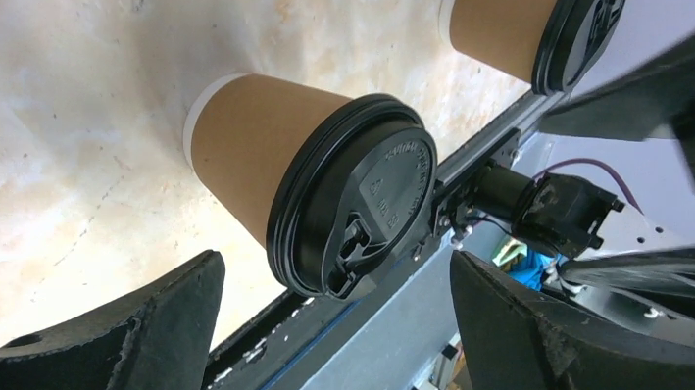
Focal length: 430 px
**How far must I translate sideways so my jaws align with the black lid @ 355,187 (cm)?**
right 0.7

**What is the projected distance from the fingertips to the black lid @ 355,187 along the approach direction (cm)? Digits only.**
2.0

